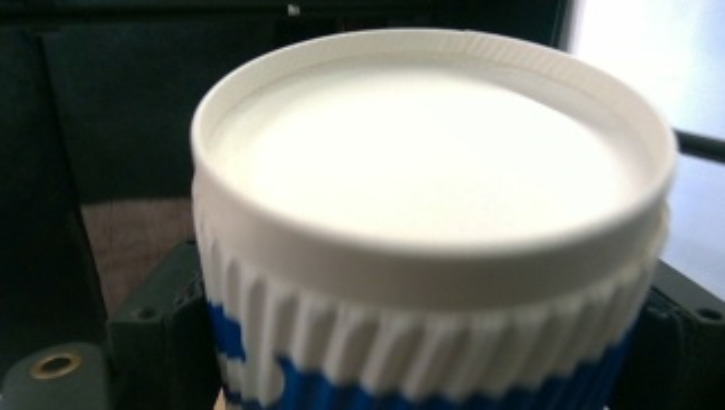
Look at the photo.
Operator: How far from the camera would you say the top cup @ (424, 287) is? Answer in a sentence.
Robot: I'd estimate 1.9 inches.
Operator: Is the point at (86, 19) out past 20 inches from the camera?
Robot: yes
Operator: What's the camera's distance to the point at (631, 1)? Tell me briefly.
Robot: Roughly 57.3 inches.
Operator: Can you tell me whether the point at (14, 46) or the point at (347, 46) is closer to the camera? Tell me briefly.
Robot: the point at (347, 46)
